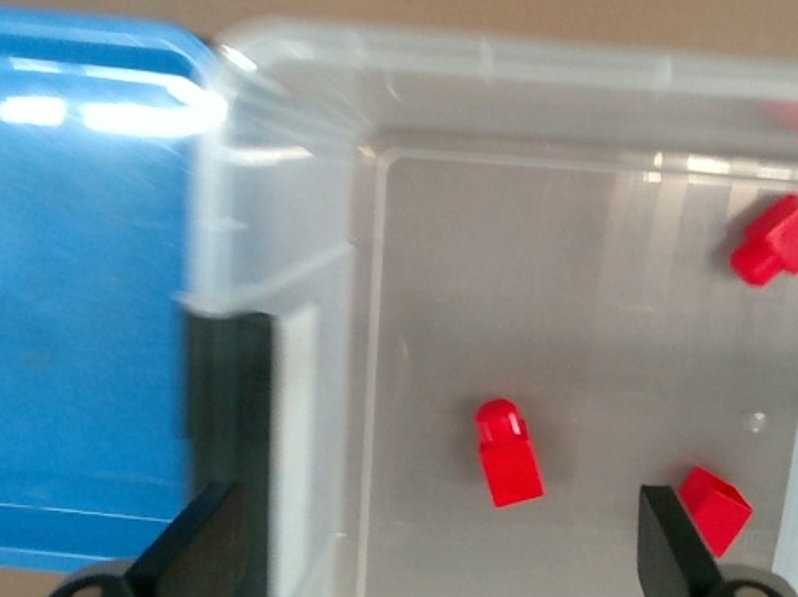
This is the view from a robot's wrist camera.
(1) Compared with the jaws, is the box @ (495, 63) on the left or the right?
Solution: right
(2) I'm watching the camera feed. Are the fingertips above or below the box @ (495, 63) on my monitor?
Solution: below
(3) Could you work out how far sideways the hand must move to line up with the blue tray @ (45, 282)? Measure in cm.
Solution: left 26.3 cm
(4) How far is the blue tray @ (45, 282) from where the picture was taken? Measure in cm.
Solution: 41.5 cm
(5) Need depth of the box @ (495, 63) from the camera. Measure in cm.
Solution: 22.8 cm
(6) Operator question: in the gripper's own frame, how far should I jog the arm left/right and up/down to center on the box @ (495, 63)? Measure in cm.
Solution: right 1.5 cm, up 12.7 cm
